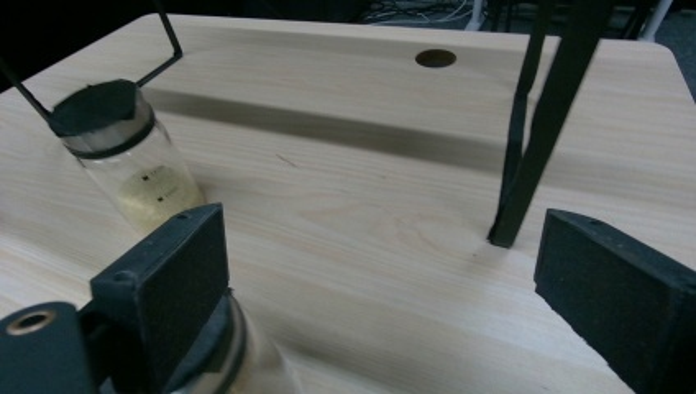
The width of the lid is 5.1 centimetres.
